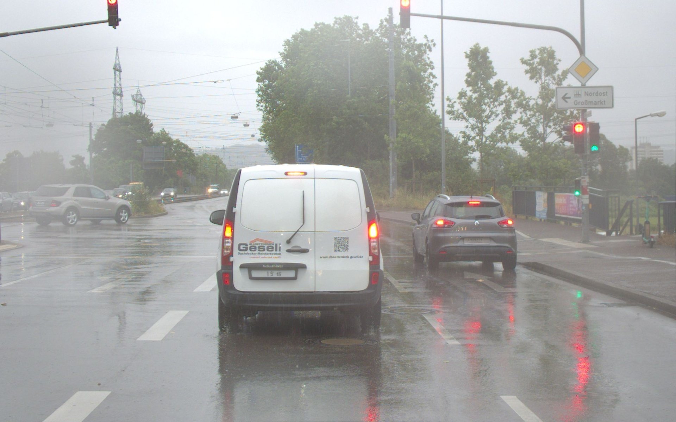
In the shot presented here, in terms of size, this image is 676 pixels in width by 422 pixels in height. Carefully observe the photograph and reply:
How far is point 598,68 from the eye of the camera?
31.9 metres

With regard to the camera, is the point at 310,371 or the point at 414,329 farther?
the point at 414,329

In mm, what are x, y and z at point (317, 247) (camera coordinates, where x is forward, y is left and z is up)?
(12275, 186, -410)

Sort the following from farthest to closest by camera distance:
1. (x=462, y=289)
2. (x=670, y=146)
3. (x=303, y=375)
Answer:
1. (x=670, y=146)
2. (x=462, y=289)
3. (x=303, y=375)

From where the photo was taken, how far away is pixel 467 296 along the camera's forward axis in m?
22.8

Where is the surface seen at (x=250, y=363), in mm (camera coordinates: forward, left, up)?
(12208, 864, -1578)

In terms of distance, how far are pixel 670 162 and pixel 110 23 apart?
15.1m

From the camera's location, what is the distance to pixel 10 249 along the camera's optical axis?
31.1 m

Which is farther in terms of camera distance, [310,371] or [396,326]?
[396,326]

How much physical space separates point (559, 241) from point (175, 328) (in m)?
21.8

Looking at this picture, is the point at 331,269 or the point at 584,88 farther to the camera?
the point at 584,88

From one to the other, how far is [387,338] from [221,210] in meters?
2.13

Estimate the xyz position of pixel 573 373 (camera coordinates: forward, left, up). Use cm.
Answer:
(3205, -631, -440)

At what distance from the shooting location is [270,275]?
1233 cm

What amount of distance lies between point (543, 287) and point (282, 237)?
20787 millimetres

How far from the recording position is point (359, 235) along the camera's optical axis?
40.5 feet

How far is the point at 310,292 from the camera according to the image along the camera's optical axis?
1226 cm

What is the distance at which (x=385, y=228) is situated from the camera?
12401 millimetres

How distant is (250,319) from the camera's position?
12.6 meters

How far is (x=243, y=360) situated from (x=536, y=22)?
21714 millimetres

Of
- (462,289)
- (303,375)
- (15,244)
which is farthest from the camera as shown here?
(15,244)

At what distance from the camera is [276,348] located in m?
12.2

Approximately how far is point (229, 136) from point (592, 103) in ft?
69.6
